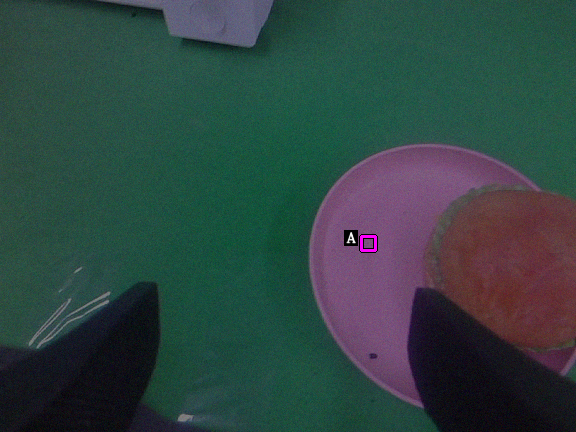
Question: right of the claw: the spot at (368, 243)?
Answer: yes

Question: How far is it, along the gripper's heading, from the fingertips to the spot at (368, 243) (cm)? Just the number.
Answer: 23.9

